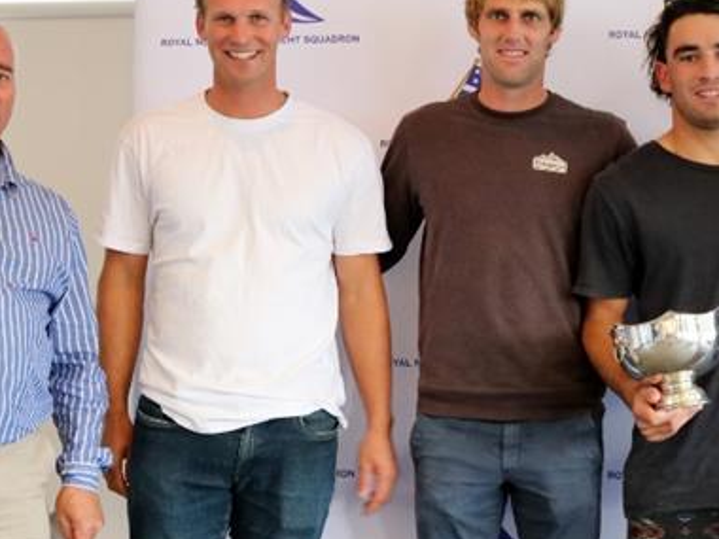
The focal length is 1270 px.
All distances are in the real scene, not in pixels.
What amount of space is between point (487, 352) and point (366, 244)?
13.4 inches

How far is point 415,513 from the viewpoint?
9.22ft

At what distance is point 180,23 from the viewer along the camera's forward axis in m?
3.05

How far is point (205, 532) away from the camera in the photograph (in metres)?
2.55

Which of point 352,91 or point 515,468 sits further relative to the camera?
point 352,91

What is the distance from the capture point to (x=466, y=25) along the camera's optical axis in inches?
117

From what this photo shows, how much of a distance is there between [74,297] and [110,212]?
1.04 feet

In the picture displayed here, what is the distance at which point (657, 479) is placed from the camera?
240 cm

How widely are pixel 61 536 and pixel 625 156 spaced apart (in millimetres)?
1345

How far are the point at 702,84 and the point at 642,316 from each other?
1.52 ft

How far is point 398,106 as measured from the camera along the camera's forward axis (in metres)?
3.02

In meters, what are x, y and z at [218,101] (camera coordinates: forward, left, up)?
(2.67, 0.29, 0.35)

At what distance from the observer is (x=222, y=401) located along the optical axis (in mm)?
2486

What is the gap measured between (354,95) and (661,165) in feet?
2.74

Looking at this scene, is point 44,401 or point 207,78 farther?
point 207,78

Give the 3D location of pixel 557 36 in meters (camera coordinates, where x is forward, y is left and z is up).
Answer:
(2.73, -0.42, 0.50)

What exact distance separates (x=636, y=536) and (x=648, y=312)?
17.1 inches

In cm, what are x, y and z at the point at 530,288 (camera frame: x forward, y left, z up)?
(259, -35, -4)

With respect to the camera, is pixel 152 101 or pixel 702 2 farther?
pixel 152 101

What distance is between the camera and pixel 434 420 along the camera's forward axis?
2622 mm

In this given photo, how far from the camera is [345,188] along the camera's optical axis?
2.63 metres
